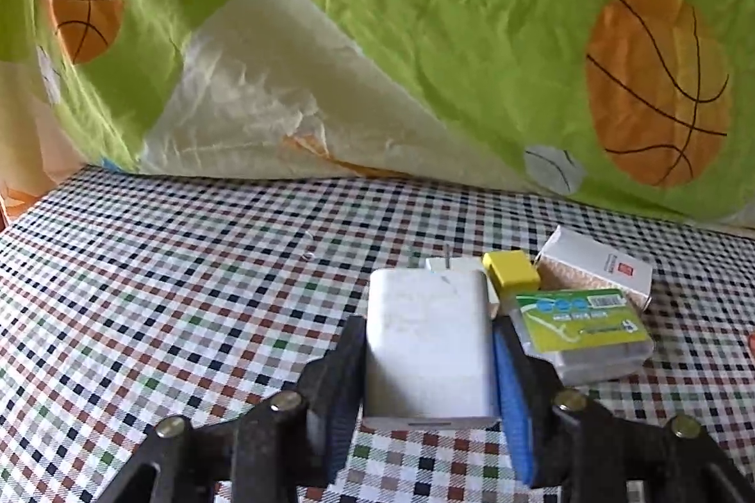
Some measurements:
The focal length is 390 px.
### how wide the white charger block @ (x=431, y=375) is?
Somewhere near 1.4 inches.

